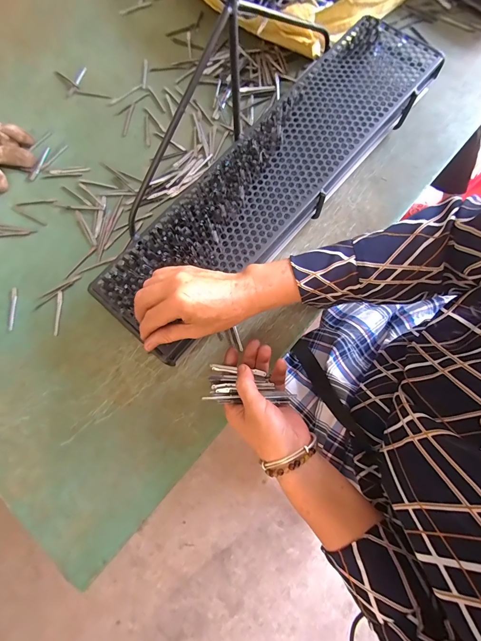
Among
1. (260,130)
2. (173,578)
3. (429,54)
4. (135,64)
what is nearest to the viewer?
(260,130)

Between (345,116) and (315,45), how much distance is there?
190 millimetres

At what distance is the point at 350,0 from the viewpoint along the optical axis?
504 millimetres

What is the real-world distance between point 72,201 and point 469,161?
3.690 ft

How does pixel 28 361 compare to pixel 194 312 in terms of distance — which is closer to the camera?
pixel 194 312

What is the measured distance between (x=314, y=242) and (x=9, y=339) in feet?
1.552

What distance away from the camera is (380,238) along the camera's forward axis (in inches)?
11.97

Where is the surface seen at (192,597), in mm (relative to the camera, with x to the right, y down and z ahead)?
(-140, 801, 876)

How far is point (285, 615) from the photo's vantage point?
886 millimetres

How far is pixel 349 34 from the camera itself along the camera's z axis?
474mm

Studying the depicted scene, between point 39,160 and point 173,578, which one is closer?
point 39,160

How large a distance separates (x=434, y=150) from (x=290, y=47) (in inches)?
12.40

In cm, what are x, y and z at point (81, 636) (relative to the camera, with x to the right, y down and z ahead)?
(-45.8, 91.0, 86.9)

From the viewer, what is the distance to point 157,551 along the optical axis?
35.75 inches

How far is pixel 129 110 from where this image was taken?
1.769 ft

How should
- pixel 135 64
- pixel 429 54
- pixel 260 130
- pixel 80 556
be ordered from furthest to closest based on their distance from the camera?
pixel 135 64
pixel 429 54
pixel 260 130
pixel 80 556

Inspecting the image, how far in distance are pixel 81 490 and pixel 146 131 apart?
565mm

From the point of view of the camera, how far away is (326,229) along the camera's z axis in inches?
18.50

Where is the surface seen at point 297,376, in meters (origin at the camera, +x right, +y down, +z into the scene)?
(0.089, 0.086, 0.468)

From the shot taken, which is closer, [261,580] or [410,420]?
[410,420]

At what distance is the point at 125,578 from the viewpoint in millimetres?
890

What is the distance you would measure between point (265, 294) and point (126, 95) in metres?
0.509

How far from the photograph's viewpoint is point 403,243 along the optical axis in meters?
0.296
